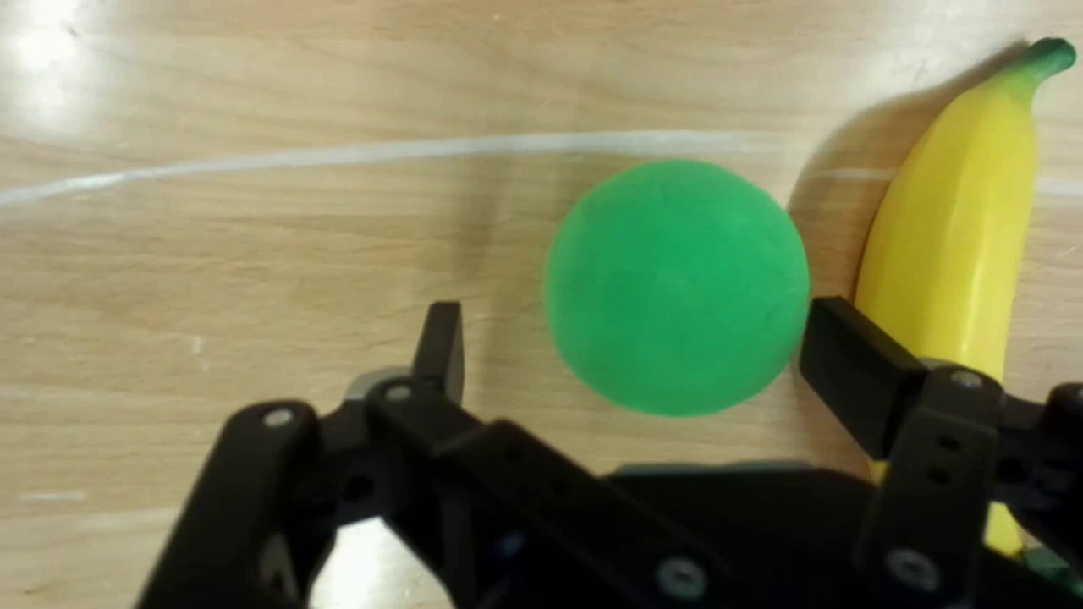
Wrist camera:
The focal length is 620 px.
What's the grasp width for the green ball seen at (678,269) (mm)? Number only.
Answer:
56
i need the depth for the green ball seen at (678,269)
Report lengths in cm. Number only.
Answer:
12.4
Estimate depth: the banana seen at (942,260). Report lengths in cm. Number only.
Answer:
15.2
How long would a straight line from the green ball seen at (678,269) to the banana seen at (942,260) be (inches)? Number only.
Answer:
3.0
